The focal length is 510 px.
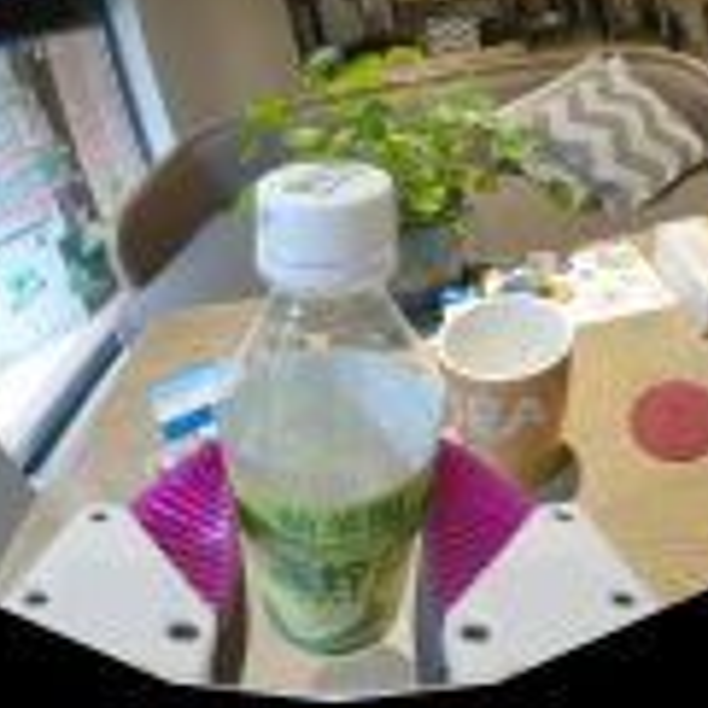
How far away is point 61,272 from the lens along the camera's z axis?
1278 mm

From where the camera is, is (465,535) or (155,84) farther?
(155,84)

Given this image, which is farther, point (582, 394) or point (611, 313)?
point (611, 313)

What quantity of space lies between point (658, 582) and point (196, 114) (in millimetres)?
2085

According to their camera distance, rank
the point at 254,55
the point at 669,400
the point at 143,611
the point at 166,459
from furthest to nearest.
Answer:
the point at 254,55
the point at 166,459
the point at 669,400
the point at 143,611

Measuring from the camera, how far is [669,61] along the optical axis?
3.680 ft

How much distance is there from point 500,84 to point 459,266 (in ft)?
3.430

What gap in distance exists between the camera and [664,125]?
1.061 metres

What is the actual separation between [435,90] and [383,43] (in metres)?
2.576

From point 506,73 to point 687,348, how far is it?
120.8 centimetres

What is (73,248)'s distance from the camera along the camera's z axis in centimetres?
133.3

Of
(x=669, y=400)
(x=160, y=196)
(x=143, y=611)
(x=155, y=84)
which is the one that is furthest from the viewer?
(x=155, y=84)

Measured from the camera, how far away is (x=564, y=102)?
116.4 cm

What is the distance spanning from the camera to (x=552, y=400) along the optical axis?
1.008 ft

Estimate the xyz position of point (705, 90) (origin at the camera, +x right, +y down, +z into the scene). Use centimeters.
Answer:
(99.6, -65.3, 102.0)

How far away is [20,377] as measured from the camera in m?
1.104

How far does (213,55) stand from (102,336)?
55.03 inches

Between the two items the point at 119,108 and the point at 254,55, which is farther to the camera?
the point at 254,55

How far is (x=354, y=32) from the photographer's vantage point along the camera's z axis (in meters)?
4.611

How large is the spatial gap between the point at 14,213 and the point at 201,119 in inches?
40.38

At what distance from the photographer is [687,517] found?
0.966 ft

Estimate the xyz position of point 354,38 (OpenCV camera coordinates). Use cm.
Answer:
(2.0, -326.5, 460.9)

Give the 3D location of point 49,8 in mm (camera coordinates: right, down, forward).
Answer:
(-951, -998, 1085)
